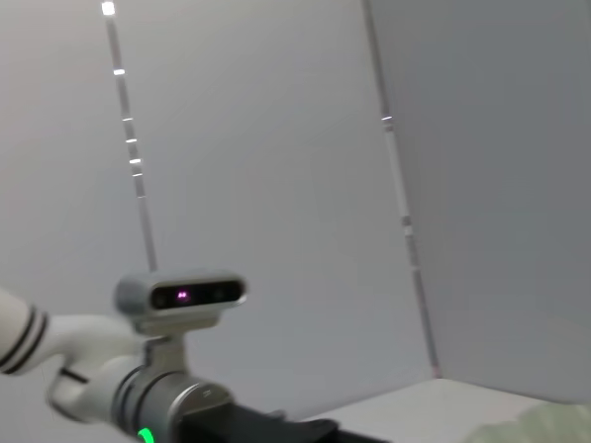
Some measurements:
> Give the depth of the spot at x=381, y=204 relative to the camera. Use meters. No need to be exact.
It's about 0.97 meters away.
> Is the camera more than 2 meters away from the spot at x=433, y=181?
No.
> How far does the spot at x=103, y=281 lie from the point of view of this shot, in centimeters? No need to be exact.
That's 85 centimeters.
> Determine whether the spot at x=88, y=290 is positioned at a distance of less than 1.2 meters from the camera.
Yes.
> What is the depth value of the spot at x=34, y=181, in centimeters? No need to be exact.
The depth is 83 centimeters.
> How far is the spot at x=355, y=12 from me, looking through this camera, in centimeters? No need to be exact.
Approximately 98 centimeters.
